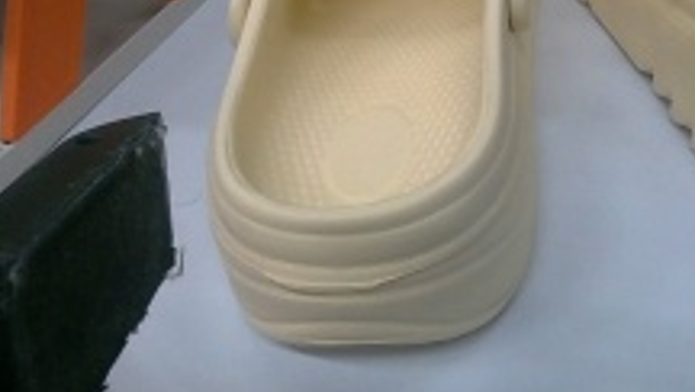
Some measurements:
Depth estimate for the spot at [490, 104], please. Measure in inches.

6.3 in

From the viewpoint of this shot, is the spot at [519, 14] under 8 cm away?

Nope

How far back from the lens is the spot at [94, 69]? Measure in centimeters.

30.9 cm

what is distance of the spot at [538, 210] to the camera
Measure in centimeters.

20.9 cm

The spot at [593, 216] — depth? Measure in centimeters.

20.3 cm

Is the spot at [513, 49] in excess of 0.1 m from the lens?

Yep

